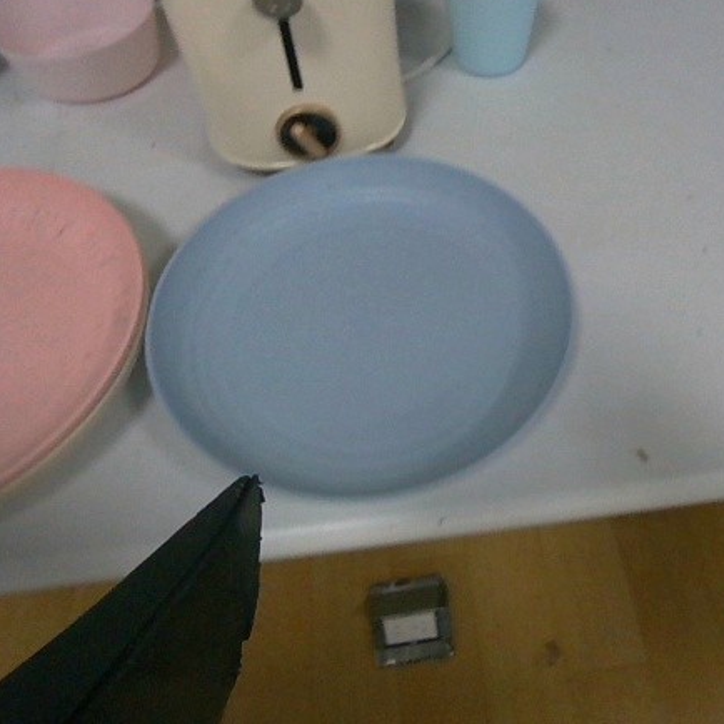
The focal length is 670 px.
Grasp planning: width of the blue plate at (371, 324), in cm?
Around 21.6 centimeters across.
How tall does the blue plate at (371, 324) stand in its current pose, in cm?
I'd say 3.0 centimeters.
